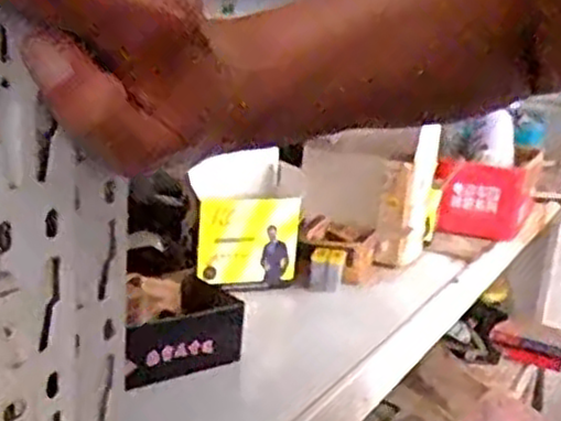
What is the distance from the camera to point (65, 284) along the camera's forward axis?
0.283m

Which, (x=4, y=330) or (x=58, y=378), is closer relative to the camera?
(x=4, y=330)

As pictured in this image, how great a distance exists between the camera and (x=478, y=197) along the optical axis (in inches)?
43.28

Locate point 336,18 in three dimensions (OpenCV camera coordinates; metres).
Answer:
(0.027, -0.092, 0.388)

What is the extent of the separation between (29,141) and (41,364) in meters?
0.079

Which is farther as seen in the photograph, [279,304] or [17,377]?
[279,304]

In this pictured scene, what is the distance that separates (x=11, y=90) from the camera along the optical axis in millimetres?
240

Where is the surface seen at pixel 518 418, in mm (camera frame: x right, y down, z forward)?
(415, 363, 1399)

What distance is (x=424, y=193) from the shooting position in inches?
38.14

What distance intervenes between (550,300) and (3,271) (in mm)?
1523

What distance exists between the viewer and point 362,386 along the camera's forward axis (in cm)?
65.0

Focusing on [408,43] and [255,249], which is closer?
[408,43]

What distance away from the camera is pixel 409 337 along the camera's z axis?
2.528 feet

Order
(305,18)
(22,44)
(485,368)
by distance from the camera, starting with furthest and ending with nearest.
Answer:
(485,368) → (305,18) → (22,44)

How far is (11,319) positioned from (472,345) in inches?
53.67

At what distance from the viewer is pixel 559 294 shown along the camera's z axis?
1.640m

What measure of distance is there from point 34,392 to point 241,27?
177 millimetres

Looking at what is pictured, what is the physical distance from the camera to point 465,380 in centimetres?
142.4

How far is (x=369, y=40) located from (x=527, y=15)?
0.310 feet

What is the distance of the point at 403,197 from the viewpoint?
936 mm

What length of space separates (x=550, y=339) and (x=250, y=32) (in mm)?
1412

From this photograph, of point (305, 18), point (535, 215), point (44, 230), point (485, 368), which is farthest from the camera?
point (485, 368)

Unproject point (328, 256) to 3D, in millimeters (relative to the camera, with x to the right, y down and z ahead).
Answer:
(51, 48, 844)
